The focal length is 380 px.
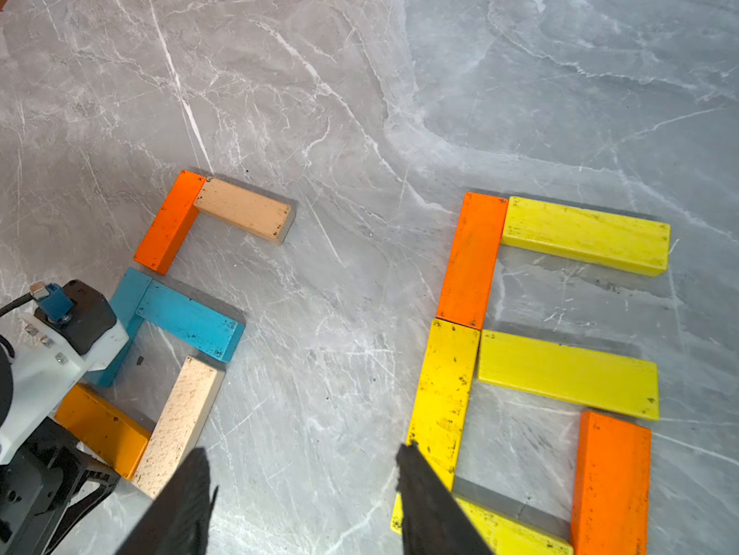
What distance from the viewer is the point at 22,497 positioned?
171mm

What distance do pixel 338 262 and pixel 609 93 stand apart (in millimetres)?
236

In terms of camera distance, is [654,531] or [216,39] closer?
[654,531]

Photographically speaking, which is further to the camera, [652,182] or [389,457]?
[652,182]

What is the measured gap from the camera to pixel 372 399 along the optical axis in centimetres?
26.5

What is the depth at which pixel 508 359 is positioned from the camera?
0.824ft

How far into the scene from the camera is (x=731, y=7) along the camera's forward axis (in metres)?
0.322

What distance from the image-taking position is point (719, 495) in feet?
0.783

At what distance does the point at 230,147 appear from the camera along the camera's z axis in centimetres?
33.8

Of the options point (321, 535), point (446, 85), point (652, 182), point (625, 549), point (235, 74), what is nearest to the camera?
point (625, 549)

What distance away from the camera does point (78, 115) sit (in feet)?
1.231

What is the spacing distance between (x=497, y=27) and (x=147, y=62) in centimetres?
36.8

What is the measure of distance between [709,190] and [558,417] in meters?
0.173

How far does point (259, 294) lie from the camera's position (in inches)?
11.59

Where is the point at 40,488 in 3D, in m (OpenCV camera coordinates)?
(-0.169, 0.102, 0.173)

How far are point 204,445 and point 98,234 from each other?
0.218 meters

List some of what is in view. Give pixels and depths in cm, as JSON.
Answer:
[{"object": "orange block", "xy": [168, 223], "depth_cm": 30.5}]

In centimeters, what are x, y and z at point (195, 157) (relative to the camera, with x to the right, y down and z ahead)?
(-17.1, -10.9, 34.0)
